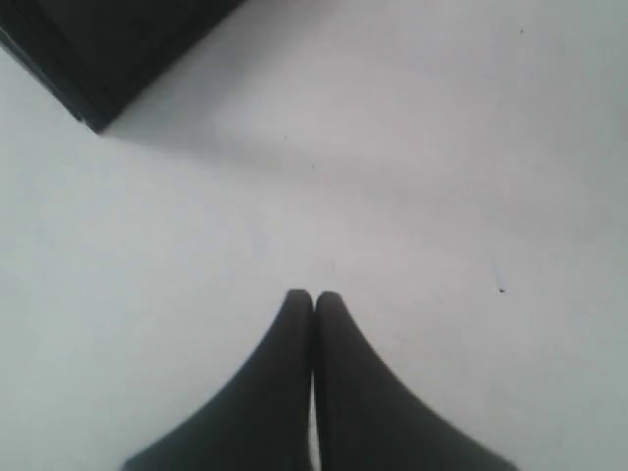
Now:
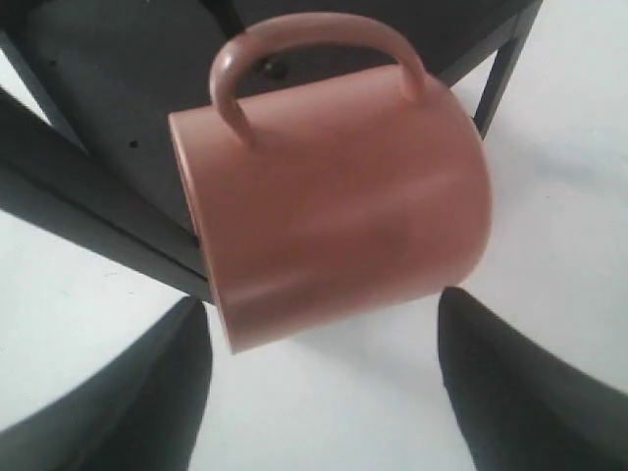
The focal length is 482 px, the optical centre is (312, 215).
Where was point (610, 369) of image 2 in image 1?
[477, 111]
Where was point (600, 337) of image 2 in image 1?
[463, 86]
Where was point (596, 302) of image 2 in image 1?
[456, 58]
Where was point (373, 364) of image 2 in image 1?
[247, 154]
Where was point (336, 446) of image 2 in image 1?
[218, 235]
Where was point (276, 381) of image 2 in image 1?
[146, 190]
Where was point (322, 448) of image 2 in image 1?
[203, 240]
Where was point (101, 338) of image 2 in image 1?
out of view
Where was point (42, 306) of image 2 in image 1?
out of view
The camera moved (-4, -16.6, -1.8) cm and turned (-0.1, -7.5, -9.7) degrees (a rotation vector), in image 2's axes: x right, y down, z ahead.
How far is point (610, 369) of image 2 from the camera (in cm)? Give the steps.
Same point in image 1: (477, 111)
Lens distortion: small
Without the rotation = (477, 111) rotated by (0.1, 7.5, 9.7) degrees = (568, 141)
Parallax in y = 141 − 369 = -228 px
Pixels from centre = 141 − 215 = -74 px
Depth = (focal length × move down − pixels from centre × move ahead) ÷ parallax = (482 × (-16.6) − (-74) × (-1.8)) ÷ (-228) = (-8001.2 − 133.2) ÷ (-228) = -8134.4 ÷ (-228) = 35.7 cm
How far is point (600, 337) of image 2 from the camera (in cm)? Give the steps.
Same point in image 1: (463, 86)
Lens distortion: small
Without the rotation = (463, 86) rotated by (0.1, 7.5, 9.7) degrees = (557, 112)
Parallax in y = 112 − 337 = -225 px
Pixels from centre = 112 − 215 = -103 px
Depth = (focal length × move down − pixels from centre × move ahead) ÷ parallax = (482 × (-16.6) − (-103) × (-1.8)) ÷ (-225) = (-8001.2 − 185.4) ÷ (-225) = -8186.6 ÷ (-225) = 36.4 cm
